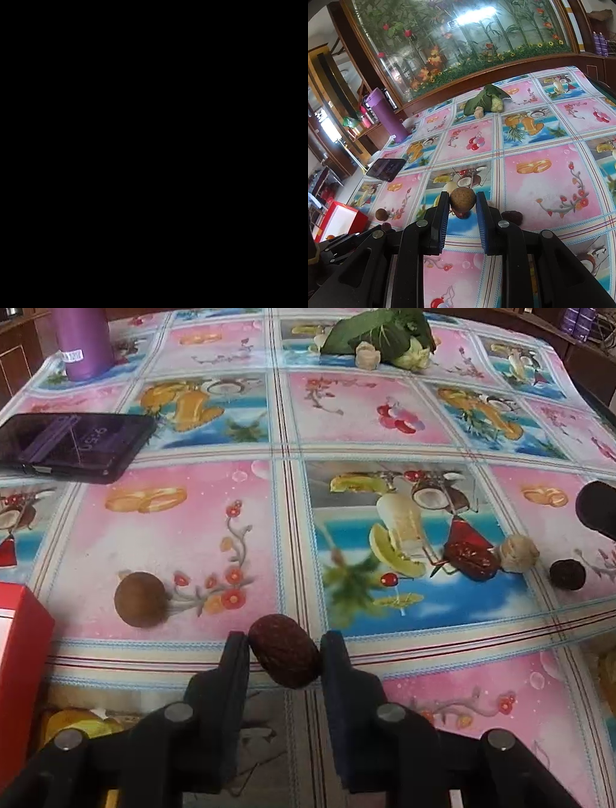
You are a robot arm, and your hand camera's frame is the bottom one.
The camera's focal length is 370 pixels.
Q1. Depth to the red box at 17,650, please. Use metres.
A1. 0.106 m or so.

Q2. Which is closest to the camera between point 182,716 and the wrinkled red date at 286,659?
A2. Looks like point 182,716.

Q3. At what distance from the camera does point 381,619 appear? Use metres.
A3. The camera is 0.171 m from point 381,619.

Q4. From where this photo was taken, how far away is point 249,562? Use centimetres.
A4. I'd estimate 18.6 cm.

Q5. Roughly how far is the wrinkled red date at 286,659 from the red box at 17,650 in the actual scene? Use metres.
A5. I get 0.105 m.

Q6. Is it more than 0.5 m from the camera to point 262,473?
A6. Nope

